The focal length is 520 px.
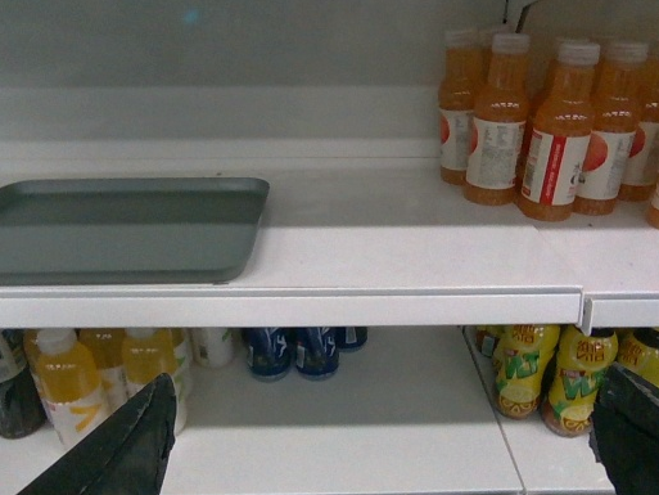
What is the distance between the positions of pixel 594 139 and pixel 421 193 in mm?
213

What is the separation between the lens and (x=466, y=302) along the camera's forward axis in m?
0.475

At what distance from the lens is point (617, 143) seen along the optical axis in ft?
1.939

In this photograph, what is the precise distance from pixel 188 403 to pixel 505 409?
1.507ft

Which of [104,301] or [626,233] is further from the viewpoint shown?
[626,233]

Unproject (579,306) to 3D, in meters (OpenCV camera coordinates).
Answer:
(0.237, 0.056, 0.481)

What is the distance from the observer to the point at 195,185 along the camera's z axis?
0.687 metres

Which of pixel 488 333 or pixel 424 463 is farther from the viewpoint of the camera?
pixel 488 333

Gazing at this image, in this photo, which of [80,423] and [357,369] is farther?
[357,369]

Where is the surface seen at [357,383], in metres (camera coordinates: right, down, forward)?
(0.043, 0.211, 0.789)

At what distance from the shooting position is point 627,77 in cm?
57.4

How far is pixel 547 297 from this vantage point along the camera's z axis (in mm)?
475

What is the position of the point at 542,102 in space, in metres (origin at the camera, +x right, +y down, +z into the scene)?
(0.249, -0.170, 0.604)

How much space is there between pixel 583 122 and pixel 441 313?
0.285 meters

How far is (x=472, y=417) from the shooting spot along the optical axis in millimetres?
726

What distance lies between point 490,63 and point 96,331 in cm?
60.3

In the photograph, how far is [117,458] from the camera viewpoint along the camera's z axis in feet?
0.248

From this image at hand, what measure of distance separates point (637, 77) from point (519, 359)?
1.192 feet

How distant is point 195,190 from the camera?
686 millimetres

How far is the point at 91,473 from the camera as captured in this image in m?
0.071

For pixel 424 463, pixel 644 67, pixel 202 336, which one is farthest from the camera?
pixel 202 336

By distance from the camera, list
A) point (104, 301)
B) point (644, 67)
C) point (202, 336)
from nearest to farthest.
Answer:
point (104, 301) < point (644, 67) < point (202, 336)

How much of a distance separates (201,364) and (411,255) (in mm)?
448
